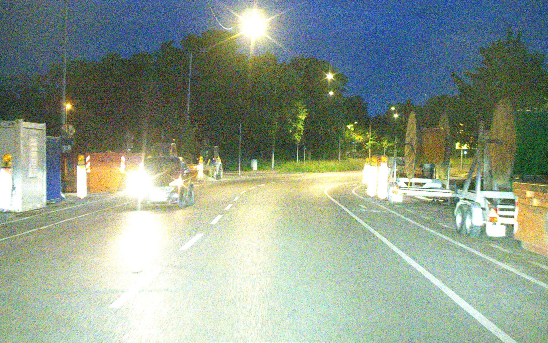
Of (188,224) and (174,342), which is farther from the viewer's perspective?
(188,224)

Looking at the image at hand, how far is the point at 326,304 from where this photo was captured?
10.2 m

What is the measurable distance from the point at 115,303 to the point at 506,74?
6128 centimetres

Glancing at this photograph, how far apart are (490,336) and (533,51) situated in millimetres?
61309

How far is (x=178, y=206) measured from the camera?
27.2 metres

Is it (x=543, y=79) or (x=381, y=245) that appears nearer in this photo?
(x=381, y=245)

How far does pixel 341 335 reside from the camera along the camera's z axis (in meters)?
8.54

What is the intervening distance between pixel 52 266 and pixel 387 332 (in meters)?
6.24

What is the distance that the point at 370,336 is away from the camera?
8.52m

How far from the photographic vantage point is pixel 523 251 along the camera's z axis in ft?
54.9

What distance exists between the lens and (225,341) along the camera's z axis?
8.15 meters

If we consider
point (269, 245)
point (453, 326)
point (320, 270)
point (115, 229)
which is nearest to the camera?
point (453, 326)

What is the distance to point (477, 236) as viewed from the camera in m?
19.4

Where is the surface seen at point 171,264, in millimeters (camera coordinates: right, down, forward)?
(-1414, 1335, 13662)

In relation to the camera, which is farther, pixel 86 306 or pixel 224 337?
pixel 86 306

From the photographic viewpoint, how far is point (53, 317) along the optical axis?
9.48 metres

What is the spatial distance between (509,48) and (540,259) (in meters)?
54.6

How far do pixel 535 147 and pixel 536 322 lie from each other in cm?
1052

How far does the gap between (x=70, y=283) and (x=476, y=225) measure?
10.5m

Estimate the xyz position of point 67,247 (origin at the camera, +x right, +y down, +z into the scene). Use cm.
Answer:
(-335, 130, 1601)

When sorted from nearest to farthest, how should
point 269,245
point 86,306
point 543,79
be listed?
point 86,306 → point 269,245 → point 543,79

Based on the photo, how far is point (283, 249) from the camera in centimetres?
1571

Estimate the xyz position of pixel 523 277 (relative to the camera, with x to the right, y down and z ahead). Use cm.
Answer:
(333, 144, 1295)
